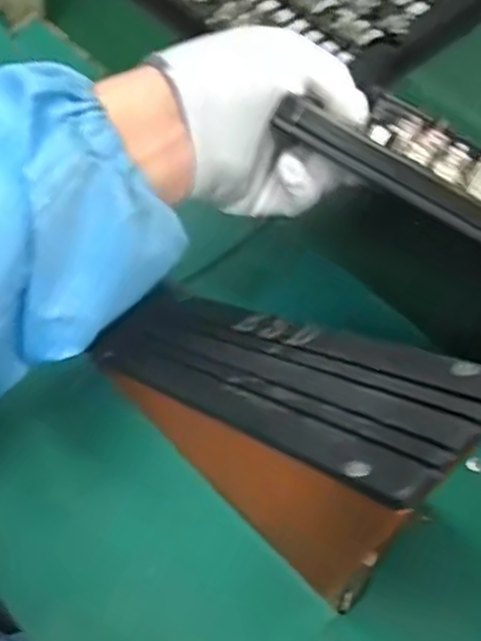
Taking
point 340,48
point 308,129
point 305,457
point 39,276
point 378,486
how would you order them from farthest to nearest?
1. point 340,48
2. point 308,129
3. point 39,276
4. point 305,457
5. point 378,486

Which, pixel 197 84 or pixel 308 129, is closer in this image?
pixel 197 84

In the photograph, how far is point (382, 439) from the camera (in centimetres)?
27.0

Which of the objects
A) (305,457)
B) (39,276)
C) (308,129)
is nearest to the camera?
(305,457)

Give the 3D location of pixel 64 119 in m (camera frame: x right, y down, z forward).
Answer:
(-0.077, -0.084, 0.298)

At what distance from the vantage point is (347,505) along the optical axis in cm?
40.3

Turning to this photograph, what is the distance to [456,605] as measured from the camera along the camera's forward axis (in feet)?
1.518

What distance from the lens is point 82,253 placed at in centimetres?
30.4

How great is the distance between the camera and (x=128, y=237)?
0.304 m

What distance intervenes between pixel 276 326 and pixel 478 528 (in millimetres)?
237

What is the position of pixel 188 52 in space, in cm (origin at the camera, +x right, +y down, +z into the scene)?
(-2.5, -11.6, 32.2)

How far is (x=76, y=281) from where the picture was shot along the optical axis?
30.9 cm

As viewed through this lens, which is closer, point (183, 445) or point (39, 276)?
point (39, 276)

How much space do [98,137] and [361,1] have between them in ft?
1.585

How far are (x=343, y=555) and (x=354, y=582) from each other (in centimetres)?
1.8

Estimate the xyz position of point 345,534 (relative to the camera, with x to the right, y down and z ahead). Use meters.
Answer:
(0.065, 0.133, 0.397)

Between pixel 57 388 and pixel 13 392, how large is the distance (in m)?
0.028

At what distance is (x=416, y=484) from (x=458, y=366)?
0.070 meters

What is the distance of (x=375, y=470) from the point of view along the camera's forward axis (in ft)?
0.840

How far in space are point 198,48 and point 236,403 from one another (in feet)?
0.527

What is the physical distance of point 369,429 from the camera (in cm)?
27.8

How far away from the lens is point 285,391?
12.87 inches
